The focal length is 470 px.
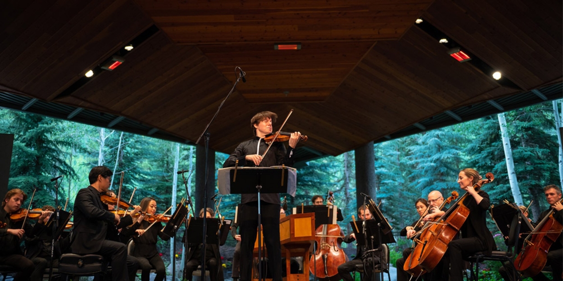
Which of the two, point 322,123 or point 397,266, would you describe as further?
point 322,123

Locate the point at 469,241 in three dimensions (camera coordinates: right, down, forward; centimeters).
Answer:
(224, 121, 555)

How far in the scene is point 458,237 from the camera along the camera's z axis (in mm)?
6188

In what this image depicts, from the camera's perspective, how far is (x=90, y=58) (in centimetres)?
721

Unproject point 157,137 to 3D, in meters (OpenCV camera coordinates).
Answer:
(-3.32, -0.07, 12.51)

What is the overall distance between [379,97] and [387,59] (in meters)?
1.25

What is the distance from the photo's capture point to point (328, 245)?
26.4ft

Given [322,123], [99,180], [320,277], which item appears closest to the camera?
[99,180]

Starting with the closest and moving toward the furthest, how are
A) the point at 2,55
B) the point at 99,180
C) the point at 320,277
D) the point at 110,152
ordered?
the point at 99,180, the point at 2,55, the point at 320,277, the point at 110,152

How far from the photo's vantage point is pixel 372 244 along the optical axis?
21.3ft

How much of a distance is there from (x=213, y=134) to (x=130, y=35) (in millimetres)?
4383

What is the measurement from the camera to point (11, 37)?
21.4 ft

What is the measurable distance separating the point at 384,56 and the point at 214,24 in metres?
3.18

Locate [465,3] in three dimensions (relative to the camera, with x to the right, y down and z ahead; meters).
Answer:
(2.62, -1.95, 6.64)

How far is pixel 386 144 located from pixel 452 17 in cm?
2030

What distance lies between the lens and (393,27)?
676cm

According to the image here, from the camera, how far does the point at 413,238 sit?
20.1ft

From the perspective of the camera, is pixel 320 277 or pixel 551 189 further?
pixel 320 277

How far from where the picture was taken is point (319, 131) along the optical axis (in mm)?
11203

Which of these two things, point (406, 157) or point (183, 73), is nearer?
point (183, 73)

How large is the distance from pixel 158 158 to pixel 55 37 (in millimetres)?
18767

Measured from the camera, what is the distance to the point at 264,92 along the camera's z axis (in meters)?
9.23

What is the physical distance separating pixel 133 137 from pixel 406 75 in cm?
1884
